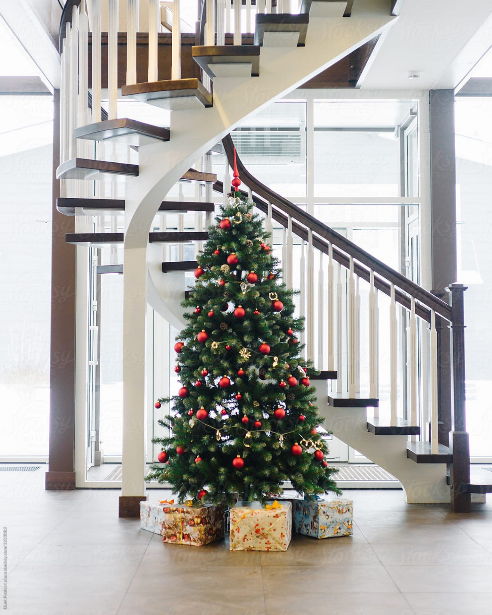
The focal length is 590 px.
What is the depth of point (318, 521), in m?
3.04
